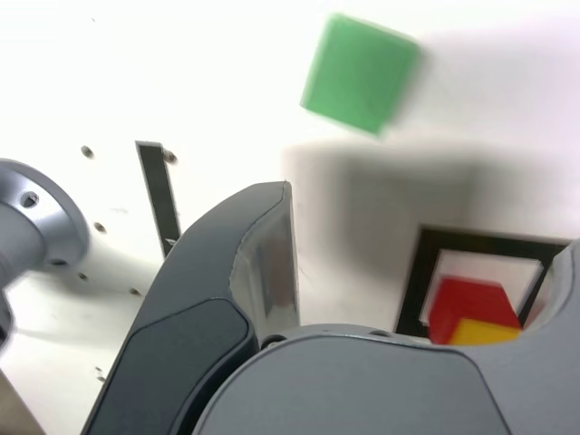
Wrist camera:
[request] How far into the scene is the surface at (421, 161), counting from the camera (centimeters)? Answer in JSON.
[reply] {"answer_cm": 20.6}
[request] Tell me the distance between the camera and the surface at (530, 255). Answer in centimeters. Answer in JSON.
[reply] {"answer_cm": 22.4}
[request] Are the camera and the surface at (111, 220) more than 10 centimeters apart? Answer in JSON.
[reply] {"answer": true}
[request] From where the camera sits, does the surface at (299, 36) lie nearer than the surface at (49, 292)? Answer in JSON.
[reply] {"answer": true}
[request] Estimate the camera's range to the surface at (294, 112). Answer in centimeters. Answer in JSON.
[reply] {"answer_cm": 20.6}
